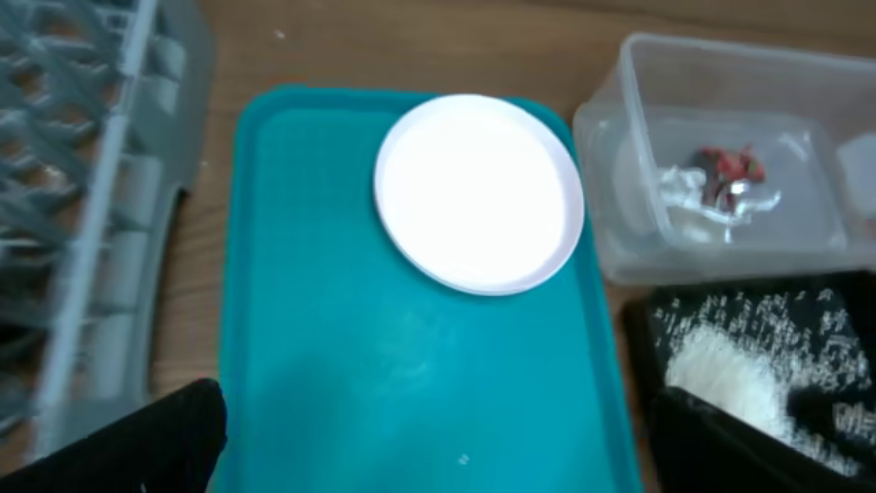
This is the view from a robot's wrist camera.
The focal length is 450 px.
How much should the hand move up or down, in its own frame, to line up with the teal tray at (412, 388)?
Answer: Shift 171 millimeters down.
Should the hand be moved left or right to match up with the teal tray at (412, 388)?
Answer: My answer: left.
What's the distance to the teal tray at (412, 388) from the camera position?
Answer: Looks like 337 millimeters.
